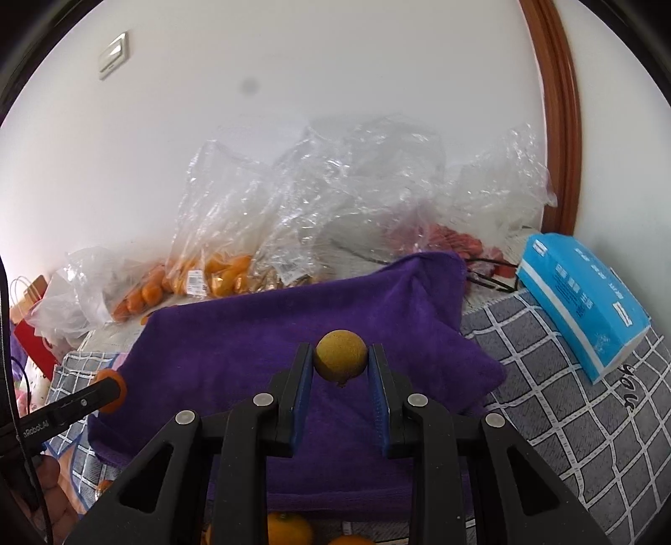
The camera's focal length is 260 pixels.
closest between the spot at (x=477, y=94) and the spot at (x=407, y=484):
the spot at (x=407, y=484)
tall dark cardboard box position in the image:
not in this picture
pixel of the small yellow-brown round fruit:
(x=341, y=361)
